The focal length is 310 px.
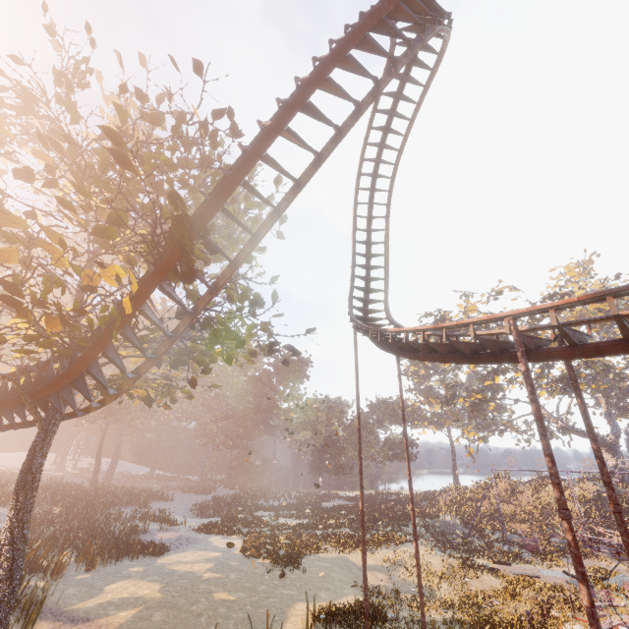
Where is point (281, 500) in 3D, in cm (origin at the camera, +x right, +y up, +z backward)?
(-493, -2787, -4706)

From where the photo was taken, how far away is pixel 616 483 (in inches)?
1410

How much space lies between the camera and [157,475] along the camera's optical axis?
233 feet

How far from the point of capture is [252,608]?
13008 millimetres

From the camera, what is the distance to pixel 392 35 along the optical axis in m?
9.07

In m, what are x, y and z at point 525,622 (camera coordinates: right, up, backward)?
(8.92, -13.03, -13.30)

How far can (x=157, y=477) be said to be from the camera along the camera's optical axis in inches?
2682

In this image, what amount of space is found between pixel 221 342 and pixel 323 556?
17.0 meters

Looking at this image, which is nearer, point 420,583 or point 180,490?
point 420,583

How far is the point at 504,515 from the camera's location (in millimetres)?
37250

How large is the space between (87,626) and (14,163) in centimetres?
1660

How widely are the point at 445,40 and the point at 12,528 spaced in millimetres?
21972

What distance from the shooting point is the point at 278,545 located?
22312mm

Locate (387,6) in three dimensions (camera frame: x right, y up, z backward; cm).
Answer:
(205, 864, -882)

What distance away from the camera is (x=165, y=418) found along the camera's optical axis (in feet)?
244

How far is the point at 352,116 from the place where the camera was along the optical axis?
8.75 metres

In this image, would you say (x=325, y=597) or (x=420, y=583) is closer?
(x=420, y=583)

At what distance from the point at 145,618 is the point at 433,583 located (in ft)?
47.1

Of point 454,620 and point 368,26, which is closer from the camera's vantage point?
point 368,26

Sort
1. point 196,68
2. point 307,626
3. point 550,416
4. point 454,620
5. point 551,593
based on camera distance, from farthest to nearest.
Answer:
1. point 550,416
2. point 551,593
3. point 454,620
4. point 307,626
5. point 196,68

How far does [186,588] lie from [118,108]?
63.3 feet

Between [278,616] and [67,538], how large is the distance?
1536 cm

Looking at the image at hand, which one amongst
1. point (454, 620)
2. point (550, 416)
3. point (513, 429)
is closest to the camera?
point (454, 620)
